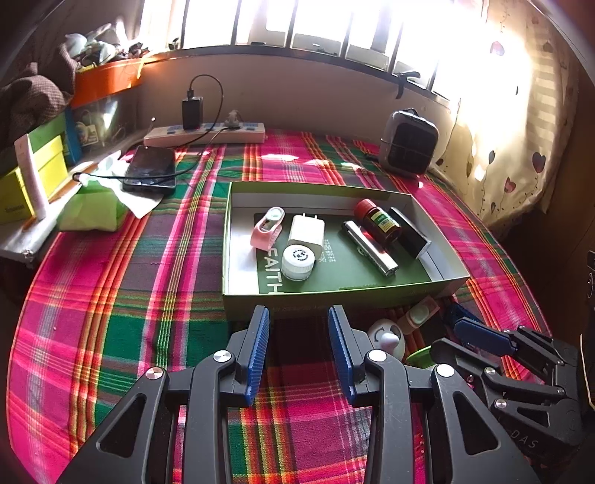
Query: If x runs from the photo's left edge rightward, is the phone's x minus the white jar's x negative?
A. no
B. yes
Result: B.
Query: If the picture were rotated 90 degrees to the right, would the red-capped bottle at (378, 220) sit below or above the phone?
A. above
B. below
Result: B.
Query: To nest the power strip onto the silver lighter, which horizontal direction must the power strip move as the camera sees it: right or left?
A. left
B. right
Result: B.
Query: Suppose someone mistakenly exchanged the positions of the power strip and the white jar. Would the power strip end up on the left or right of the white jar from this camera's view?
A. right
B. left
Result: A.
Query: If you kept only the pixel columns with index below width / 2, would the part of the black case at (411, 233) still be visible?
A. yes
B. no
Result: B.
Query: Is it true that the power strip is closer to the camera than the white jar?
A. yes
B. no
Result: B.
